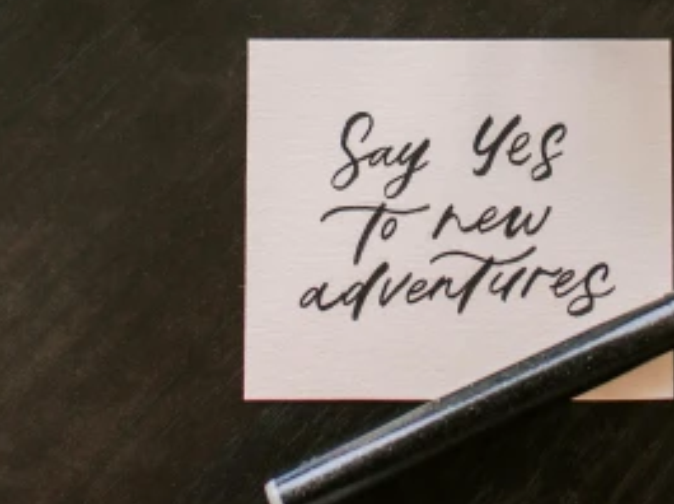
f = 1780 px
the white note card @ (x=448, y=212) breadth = 9.1 cm
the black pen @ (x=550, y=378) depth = 35.8 cm
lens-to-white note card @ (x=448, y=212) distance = 37.1 cm
